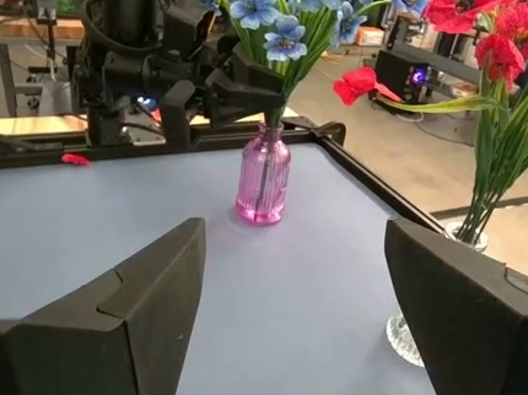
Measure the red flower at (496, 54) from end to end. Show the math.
Actual size ≈ 2.5 cm
Edge pixels: (484, 38), (515, 79)
Size in pixels = √((515 - 484)² + (79 - 38)²) = 51 px
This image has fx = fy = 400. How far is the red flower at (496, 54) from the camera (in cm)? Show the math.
Distance = focal length · actual size / size in pixels = 400 · 2.5 / 51 = 19.6 cm
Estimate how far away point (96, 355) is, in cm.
4.8
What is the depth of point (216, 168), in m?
0.636
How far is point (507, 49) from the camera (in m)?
0.186
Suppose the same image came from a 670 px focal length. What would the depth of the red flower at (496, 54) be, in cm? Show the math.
Distance = focal length · actual size / size in pixels = 670 · 2.5 / 51 = 32.8 cm
